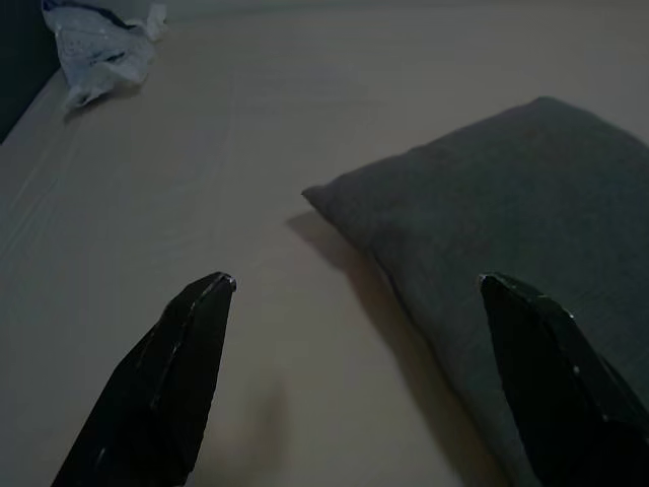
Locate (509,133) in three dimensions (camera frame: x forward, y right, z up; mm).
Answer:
(358, 159, 93)

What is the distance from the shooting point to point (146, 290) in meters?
0.412

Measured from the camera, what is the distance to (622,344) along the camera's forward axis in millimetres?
239

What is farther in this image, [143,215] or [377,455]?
[143,215]

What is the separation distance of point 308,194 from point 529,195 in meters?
0.188

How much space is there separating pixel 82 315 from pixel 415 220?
1.078 ft

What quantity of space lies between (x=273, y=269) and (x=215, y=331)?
319 millimetres

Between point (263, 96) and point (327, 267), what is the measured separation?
1.090 ft

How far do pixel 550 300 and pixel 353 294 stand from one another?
30.4 centimetres

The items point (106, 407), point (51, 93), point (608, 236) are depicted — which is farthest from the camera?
point (51, 93)

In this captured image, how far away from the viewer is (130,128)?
1.961 ft

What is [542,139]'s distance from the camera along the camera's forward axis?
35.0 cm

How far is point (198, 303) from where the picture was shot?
8.7cm

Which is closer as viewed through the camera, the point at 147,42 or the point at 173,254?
the point at 173,254

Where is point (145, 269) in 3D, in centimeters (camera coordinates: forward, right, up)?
(42.9, -18.9, -3.1)

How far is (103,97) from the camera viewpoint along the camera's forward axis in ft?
2.160

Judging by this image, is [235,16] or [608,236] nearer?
[608,236]

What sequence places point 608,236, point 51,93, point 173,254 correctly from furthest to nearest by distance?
point 51,93 → point 173,254 → point 608,236

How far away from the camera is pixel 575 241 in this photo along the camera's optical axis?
28.2cm

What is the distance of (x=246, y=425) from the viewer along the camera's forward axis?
0.326 metres

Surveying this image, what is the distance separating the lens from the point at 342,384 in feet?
1.113

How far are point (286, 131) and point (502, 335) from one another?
19.53 inches

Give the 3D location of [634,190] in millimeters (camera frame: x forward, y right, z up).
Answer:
(305, 229, 37)
